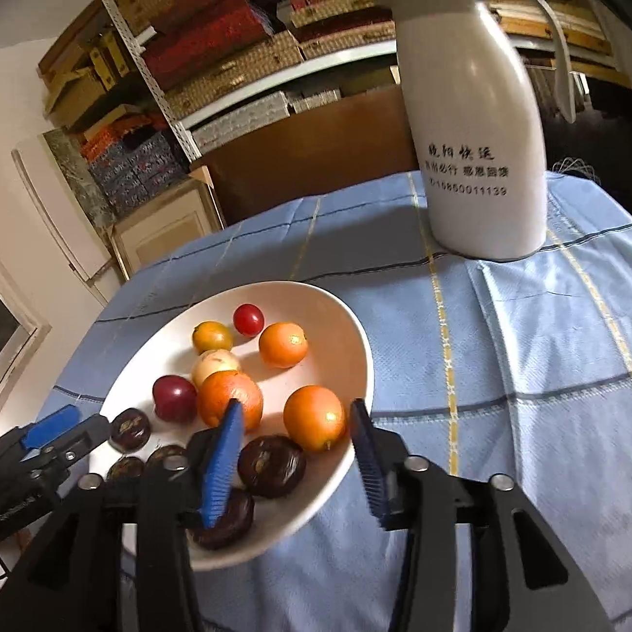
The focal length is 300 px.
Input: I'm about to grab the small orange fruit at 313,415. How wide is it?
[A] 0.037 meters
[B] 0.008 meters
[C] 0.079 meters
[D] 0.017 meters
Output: [A]
